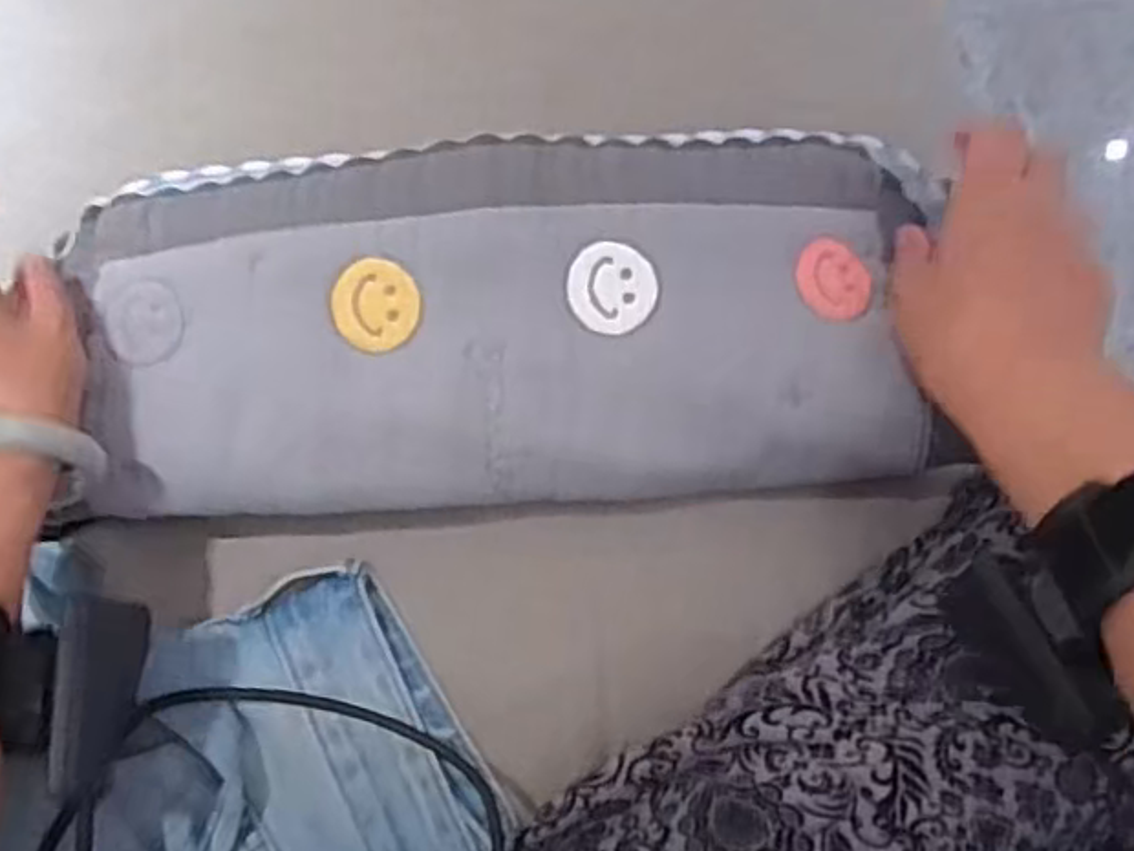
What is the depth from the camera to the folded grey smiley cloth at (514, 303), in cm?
42.8
